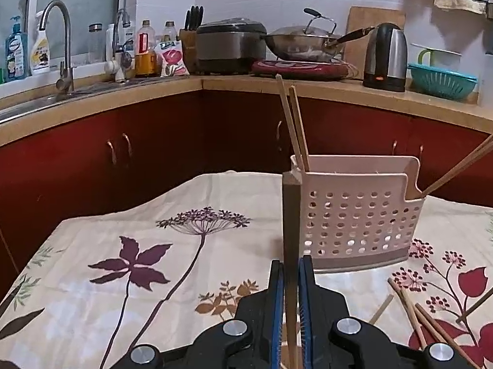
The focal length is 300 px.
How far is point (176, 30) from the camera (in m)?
1.19
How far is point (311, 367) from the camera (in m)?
0.07
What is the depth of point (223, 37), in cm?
102.5
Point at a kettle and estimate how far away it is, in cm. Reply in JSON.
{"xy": [385, 51], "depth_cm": 83.2}
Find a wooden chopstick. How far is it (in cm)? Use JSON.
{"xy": [491, 141], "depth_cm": 30.3}
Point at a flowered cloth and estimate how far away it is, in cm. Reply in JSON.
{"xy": [161, 270], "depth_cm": 37.6}
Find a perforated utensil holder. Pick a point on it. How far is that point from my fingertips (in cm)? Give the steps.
Where the fingertips would meet: at (288, 272), depth ≈ 13.1 cm
Perforated utensil holder: at (361, 207), depth ≈ 36.1 cm
Forward = object depth − fingertip depth = 36.1 − 13.1 = 23.0 cm
Right of the fingertips ≈ 8.9 cm
Down from the fingertips ≈ -2.0 cm
Total distance = √(forward² + right² + down²) = √(23.0² + 8.9² + (-2.0)²) = 24.7 cm
